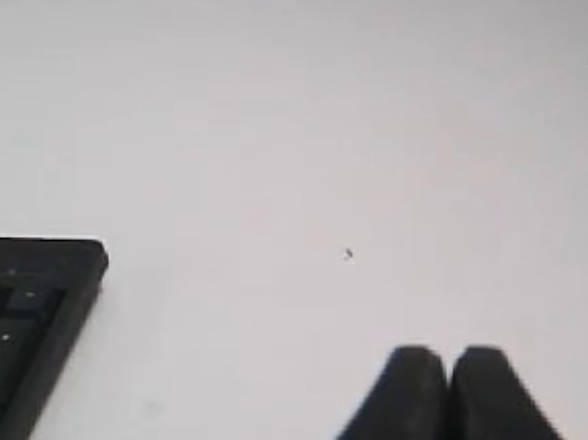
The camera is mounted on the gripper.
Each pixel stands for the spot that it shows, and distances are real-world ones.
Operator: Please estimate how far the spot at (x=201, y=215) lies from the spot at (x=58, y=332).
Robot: 102 mm
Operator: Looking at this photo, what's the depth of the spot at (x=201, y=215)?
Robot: 466 mm
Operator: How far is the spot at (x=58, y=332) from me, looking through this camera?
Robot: 384 mm
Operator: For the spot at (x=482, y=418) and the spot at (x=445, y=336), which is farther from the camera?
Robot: the spot at (x=445, y=336)
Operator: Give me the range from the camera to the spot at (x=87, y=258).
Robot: 413 mm
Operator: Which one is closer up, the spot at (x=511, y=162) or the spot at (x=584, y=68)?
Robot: the spot at (x=511, y=162)
